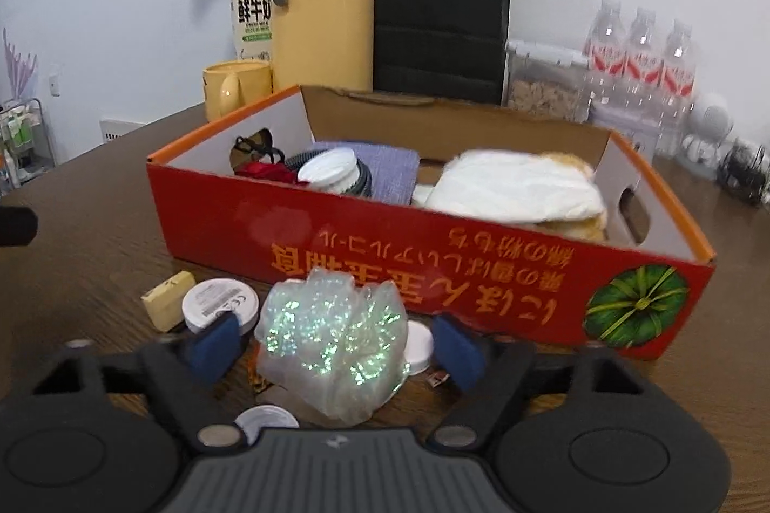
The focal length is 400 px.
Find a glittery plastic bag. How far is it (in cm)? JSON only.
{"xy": [333, 341], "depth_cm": 14.1}
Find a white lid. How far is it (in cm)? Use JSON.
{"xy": [420, 341], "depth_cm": 18.6}
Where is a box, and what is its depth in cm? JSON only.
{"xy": [627, 292], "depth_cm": 15.5}
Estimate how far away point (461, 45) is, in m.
0.504
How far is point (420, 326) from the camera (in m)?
0.194
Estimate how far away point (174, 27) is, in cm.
86.1
